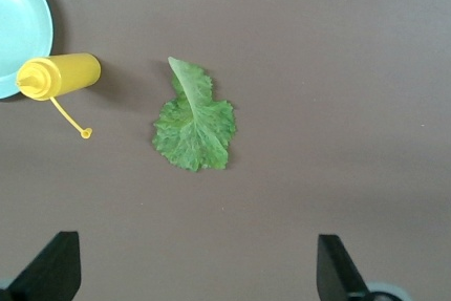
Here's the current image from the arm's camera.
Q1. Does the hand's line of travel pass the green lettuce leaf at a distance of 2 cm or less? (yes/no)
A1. no

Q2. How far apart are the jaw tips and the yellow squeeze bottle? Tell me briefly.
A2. Estimated at 33.2 cm.

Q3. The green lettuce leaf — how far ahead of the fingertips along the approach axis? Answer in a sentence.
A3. It's 40.2 cm.

